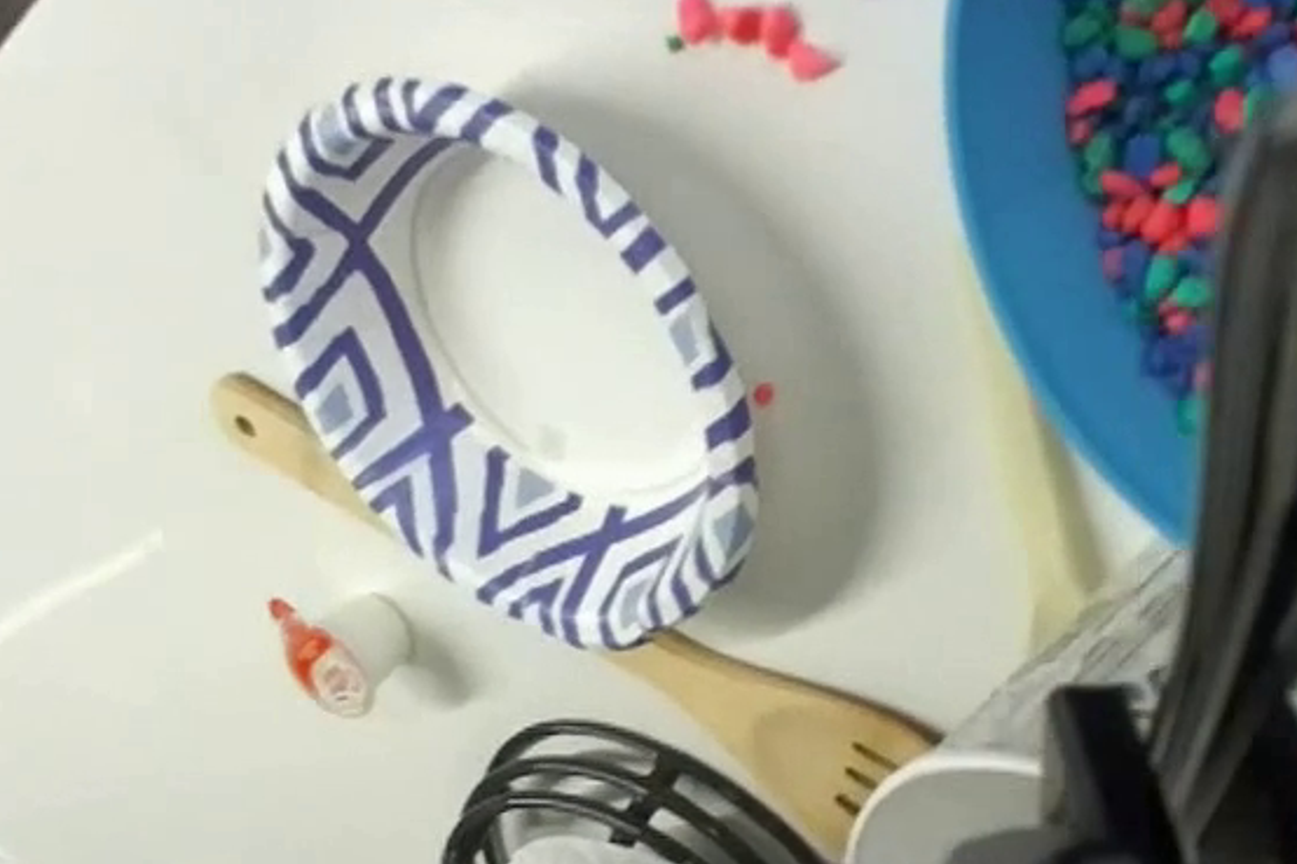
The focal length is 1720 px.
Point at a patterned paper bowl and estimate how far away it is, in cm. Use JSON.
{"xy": [595, 565], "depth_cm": 46.4}
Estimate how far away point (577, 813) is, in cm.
52.7
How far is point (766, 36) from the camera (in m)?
0.37
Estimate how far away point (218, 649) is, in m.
0.64
